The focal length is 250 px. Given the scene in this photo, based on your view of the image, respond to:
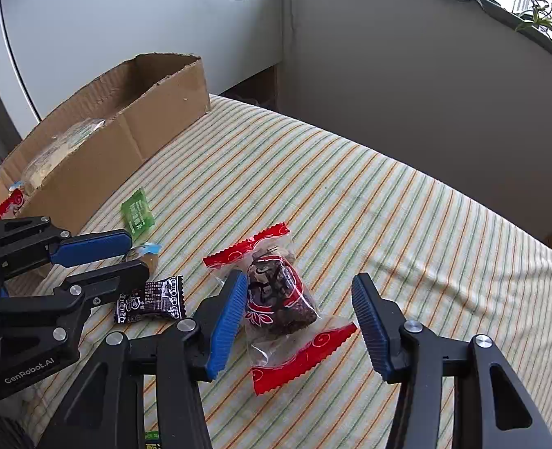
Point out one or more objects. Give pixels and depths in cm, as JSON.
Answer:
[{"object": "black printed sachet", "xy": [149, 299], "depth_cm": 13.7}, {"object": "dark lumpy cake", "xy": [280, 298], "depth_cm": 11.5}]

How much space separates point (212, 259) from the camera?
0.461 feet

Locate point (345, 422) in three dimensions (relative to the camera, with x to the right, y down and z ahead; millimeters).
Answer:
(34, 106, 99)

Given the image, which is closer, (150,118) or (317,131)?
(150,118)

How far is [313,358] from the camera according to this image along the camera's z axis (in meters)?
0.10

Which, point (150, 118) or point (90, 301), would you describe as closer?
point (90, 301)

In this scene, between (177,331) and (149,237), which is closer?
(177,331)

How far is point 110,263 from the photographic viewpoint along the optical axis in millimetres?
158

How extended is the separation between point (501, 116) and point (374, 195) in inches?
19.35

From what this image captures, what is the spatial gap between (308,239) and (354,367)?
8.5cm

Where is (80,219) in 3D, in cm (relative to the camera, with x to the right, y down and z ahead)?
(-17.0, -0.2, 17.0)

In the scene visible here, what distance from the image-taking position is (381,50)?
17.09 inches

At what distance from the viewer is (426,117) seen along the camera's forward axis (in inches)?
19.02

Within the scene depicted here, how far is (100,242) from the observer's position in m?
0.13

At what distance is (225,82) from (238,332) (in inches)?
22.47

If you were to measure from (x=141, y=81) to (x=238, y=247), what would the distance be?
1.038 ft

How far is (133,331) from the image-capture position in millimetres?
132

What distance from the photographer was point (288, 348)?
0.364ft
